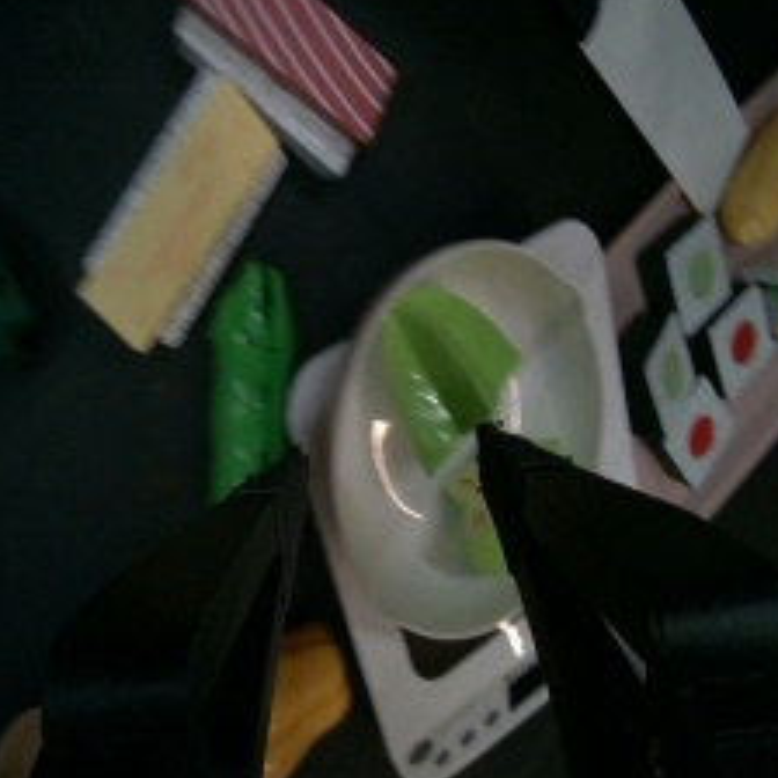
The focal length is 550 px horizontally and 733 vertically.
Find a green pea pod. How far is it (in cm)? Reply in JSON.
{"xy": [251, 328], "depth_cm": 20.5}
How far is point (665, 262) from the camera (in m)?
0.274
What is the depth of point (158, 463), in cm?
22.6
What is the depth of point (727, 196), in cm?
28.5
